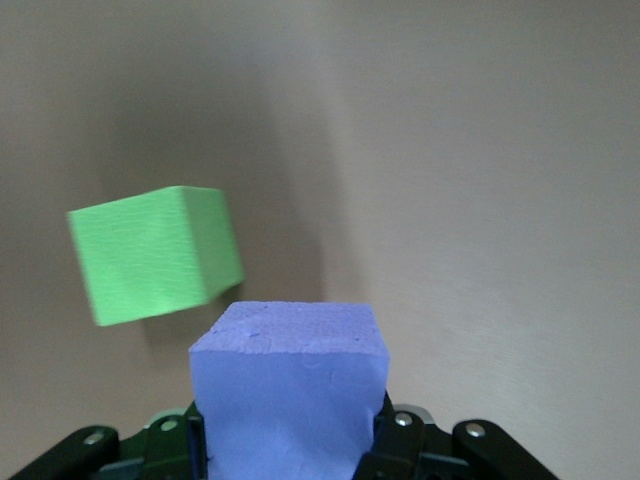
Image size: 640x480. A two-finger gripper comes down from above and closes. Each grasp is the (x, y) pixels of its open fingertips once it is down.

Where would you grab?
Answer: [[134, 183], [187, 324]]

